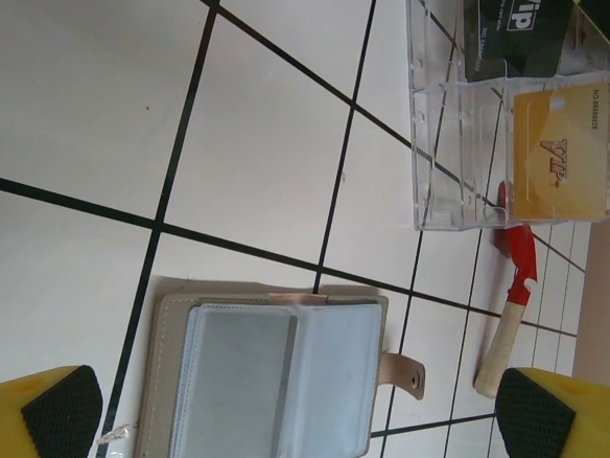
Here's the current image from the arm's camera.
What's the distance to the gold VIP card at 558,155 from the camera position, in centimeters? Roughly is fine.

28cm from the camera.

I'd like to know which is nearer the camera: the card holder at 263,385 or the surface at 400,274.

The card holder at 263,385, it seems.

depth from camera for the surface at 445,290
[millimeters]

About 339mm.

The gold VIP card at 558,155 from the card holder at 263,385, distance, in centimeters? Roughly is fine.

They're about 24cm apart.

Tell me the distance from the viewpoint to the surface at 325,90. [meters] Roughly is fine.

It's about 0.23m away.

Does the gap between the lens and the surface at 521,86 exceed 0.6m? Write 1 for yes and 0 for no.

0

